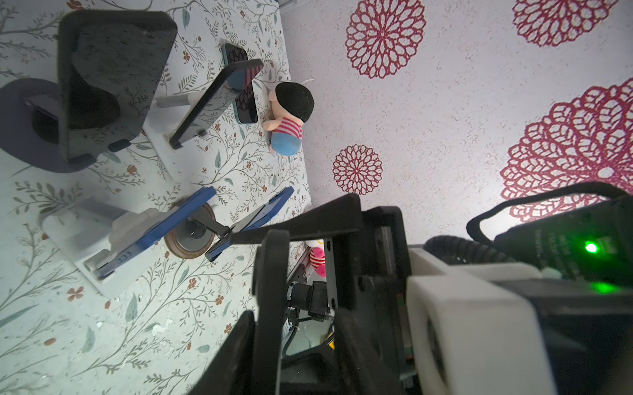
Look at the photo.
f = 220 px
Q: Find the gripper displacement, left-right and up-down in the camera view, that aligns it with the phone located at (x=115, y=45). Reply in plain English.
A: 10.9 centimetres left and 10.4 centimetres up to line up with the phone located at (x=115, y=45).
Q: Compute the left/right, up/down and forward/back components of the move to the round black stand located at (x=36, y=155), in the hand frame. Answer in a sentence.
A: 25.3 centimetres left, 2.4 centimetres up and 15.1 centimetres forward to get there.
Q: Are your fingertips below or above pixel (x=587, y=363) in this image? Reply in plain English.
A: In the image, the fingertips are above pixel (x=587, y=363).
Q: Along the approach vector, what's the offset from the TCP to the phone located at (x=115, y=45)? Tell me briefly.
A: About 9.9 centimetres along the axis.
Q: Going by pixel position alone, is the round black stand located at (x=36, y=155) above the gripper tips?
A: Yes.
